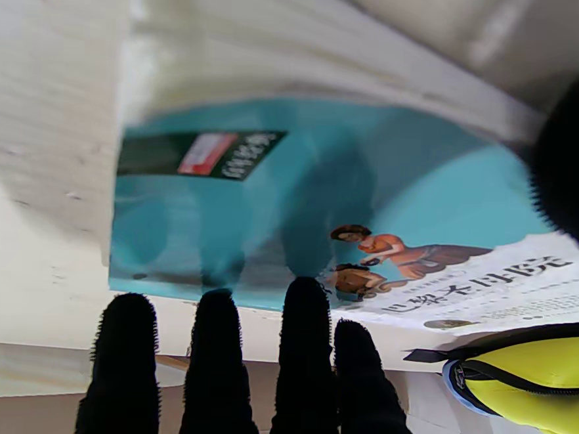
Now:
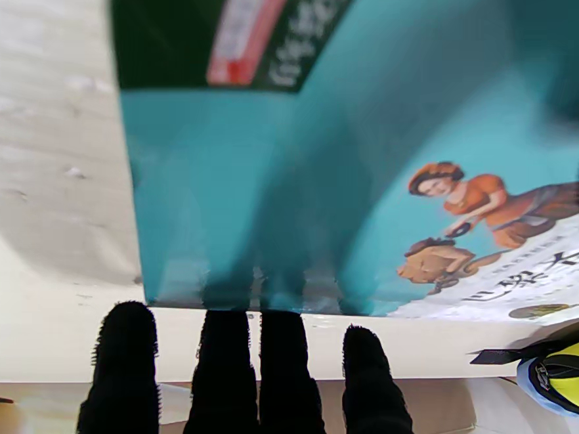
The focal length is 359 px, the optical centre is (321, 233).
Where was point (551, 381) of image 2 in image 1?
[465, 381]
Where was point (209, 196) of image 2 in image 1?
[177, 224]
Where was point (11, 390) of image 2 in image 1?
out of view
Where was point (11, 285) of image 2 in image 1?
out of view
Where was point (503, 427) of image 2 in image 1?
[433, 417]
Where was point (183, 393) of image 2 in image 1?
hidden
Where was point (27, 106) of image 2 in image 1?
[44, 153]
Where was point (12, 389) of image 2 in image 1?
out of view
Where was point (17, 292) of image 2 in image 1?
out of view
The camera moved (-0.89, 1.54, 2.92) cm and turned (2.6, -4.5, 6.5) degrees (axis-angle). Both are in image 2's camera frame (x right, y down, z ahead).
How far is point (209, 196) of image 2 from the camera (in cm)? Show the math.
In image 1: (177, 224)
Lens distortion: small
With the camera's turn undone = (177, 224) rotated by (-2.6, 4.5, -6.5) degrees = (209, 255)
Disparity in y = 255 - 196 = 59 px
Pixels from centre = 255 - 233 = 22 px
Depth = (focal length · move down - pixels from centre · move ahead) / disparity = (359 · 1.54 - 22 · 2.92) / 59 = (552.86 - 64.24) / 59 = 488.62 / 59 = 8.3 cm
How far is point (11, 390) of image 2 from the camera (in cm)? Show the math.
In image 1: out of view, so can't triangulate
Estimated depth ≈ 39.5 cm
